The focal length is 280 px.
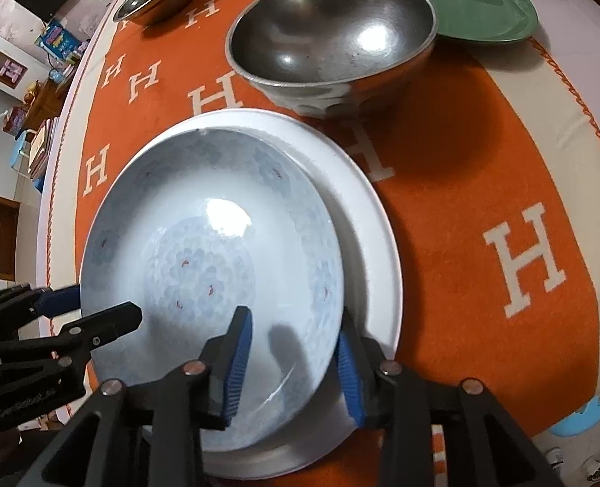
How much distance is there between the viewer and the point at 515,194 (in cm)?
11.7

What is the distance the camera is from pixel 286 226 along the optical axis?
13.6cm

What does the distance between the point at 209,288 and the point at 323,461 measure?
117 mm

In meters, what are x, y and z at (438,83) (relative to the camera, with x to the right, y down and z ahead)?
(0.087, -0.099, 0.139)

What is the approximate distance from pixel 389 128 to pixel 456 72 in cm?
6.9

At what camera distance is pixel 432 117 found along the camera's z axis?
0.137 metres

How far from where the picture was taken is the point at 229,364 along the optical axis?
0.078 meters

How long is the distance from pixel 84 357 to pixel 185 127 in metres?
0.150

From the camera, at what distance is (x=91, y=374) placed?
17.9 cm

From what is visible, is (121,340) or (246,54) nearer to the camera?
(246,54)

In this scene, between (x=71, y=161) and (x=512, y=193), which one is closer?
(x=512, y=193)

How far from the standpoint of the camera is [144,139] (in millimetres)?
203

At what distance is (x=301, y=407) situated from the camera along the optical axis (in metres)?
0.104

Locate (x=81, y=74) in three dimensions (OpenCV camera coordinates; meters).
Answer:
(-0.384, -0.299, 0.316)

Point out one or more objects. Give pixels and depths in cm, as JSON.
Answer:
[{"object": "large stainless steel bowl", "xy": [331, 34], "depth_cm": 13.2}]

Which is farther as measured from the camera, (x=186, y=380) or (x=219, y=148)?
(x=219, y=148)

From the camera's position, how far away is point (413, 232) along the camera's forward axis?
0.131 meters

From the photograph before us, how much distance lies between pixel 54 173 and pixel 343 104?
0.383 meters
